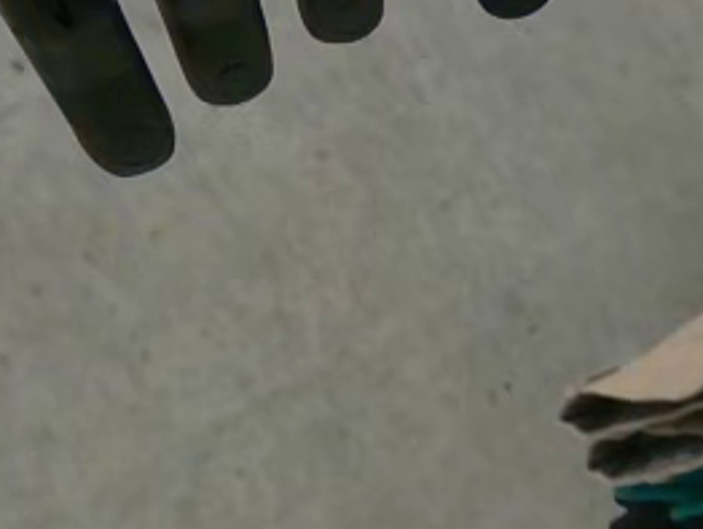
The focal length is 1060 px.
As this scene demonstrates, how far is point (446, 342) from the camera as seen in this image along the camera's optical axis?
951 mm

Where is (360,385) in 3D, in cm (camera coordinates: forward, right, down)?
(88.3, 0.8, 10.0)

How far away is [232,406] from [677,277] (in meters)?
0.588

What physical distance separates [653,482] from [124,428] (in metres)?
0.382

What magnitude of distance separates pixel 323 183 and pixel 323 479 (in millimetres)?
262

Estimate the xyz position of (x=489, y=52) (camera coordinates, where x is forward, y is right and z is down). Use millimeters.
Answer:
(1135, 147, -221)

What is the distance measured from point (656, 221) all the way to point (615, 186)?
0.219 feet

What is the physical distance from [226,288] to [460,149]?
1.032ft

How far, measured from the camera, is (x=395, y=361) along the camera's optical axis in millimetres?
911

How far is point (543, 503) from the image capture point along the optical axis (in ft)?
3.079

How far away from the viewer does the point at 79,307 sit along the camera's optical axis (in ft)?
2.565

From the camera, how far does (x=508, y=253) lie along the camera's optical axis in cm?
103.7

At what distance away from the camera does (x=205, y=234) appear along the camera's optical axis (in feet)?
2.824

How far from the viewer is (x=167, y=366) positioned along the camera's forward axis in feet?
2.623

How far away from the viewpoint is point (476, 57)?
111.7cm

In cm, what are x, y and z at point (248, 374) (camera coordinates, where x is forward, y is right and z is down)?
(83.1, -7.8, 8.6)

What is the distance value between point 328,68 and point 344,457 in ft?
1.186

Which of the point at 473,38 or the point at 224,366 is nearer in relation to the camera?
the point at 224,366

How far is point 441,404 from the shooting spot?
92.0 cm

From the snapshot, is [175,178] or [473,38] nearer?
[175,178]

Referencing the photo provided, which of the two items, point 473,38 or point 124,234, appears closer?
point 124,234
